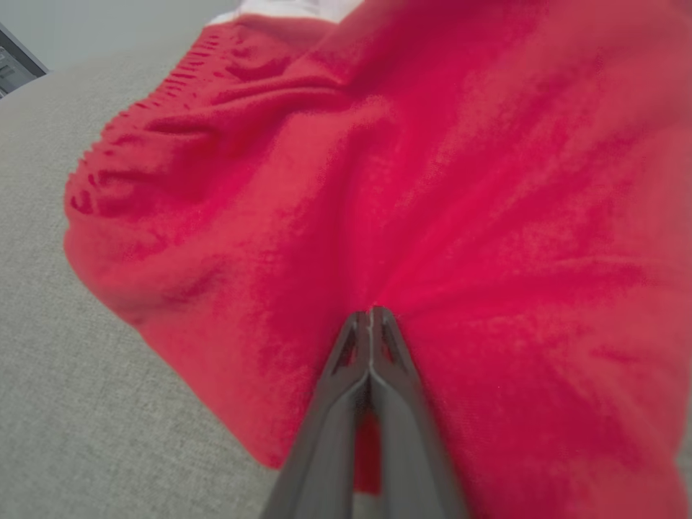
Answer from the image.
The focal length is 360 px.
What depth would a depth sensor at the camera report for point (648, 275)? Measure in centimeters. Answer in a sentence. -> It's roughly 8.4 cm from the lens.
Of the two, point (688, 438) and point (273, 164), which one is farther back? Answer in a sentence. -> Point (273, 164) lies farther out.
whats closer to the camera point (629, 352) or point (281, 118)
Answer in a sentence. -> The nearer one is point (629, 352).
If I'm looking through this camera, how far away is point (9, 280)? Measure in centimeters. Answer in a sentence. -> The depth is 17.8 cm.
What distance separates point (524, 354) from the camera? Measure in centimeters. Tell me briefly. -> Somewhere near 8.6 cm.
